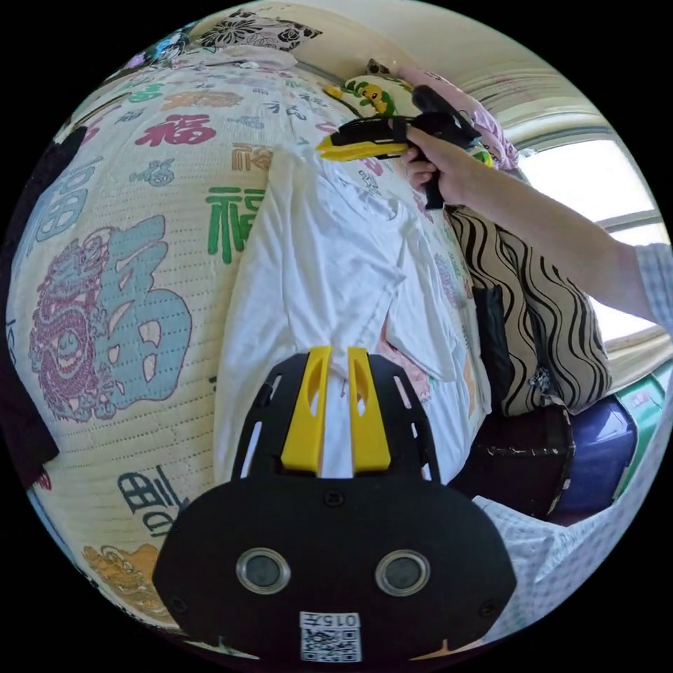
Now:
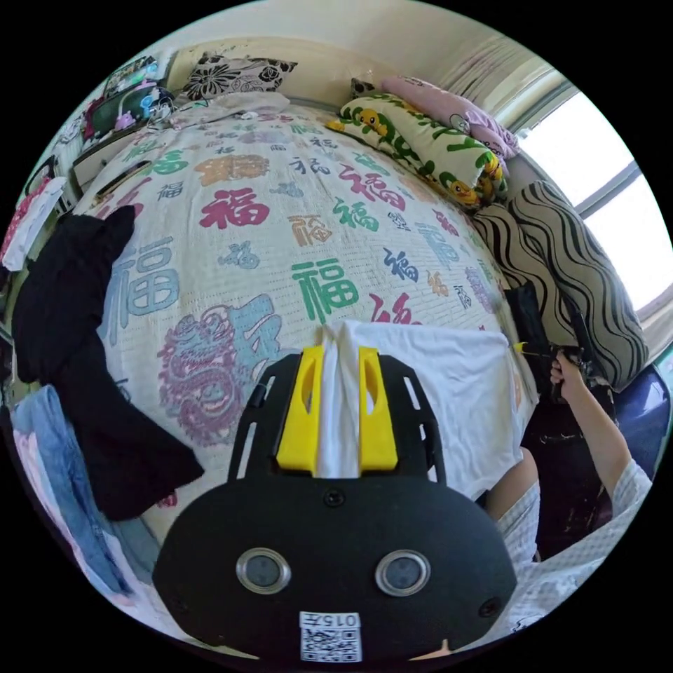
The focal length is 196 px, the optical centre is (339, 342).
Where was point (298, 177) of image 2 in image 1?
[268, 114]
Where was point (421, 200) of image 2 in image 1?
[401, 176]
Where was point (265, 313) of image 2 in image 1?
[151, 239]
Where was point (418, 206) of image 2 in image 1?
[396, 179]
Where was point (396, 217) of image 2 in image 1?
[368, 177]
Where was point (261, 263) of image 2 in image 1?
[174, 181]
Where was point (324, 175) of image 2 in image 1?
[297, 119]
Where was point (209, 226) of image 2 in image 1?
[143, 143]
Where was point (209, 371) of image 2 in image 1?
[70, 312]
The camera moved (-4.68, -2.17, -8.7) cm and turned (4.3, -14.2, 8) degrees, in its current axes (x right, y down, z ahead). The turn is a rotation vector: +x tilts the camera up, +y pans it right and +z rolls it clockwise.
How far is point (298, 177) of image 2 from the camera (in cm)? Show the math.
Same point in image 1: (268, 114)
Lens distortion: too large to triangulate
Depth ≈ 35.2 cm
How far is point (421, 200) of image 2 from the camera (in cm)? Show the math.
Same point in image 1: (401, 176)
Lens distortion: too large to triangulate
Depth ≈ 55.7 cm
